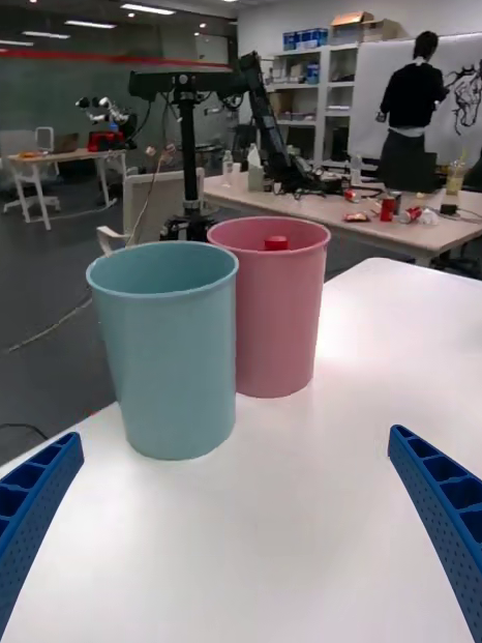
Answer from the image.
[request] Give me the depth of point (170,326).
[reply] 0.39 meters
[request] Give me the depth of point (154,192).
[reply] 1.91 meters
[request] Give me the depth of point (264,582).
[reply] 0.35 meters
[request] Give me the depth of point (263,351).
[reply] 0.55 meters
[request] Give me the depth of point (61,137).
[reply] 4.57 meters
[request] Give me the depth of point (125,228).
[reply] 1.98 meters
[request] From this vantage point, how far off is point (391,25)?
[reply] 5.92 meters
